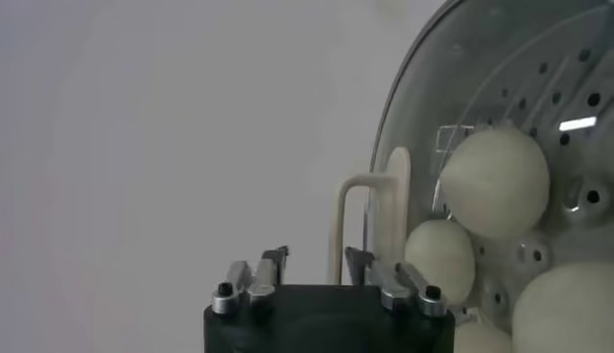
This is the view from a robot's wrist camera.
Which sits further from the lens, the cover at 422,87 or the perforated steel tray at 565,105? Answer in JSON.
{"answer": "cover"}

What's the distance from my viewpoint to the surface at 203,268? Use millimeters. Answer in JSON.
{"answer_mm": 523}

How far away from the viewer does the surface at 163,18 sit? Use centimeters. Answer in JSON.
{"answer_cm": 49.7}

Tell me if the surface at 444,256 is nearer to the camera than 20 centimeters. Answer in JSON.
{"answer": false}

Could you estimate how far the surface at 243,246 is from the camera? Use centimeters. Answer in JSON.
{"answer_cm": 52.7}

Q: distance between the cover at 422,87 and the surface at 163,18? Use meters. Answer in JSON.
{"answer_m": 0.441}

